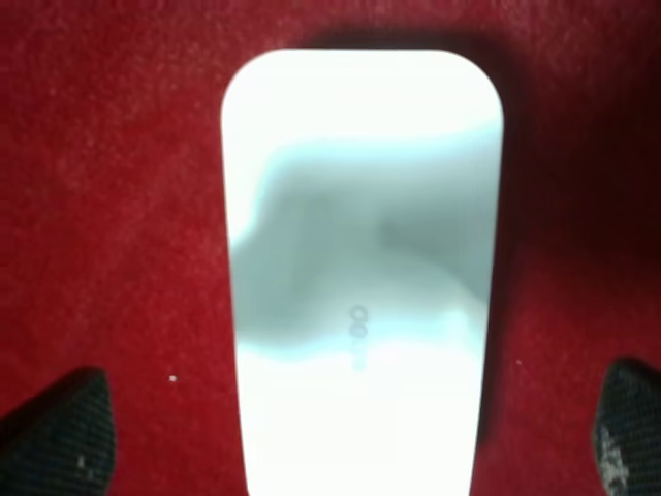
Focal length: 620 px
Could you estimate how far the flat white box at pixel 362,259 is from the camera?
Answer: About 0.146 meters from the camera.
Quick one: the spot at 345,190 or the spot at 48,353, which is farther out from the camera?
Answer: I think the spot at 48,353.
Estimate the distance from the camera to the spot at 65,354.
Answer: The depth is 0.193 meters.
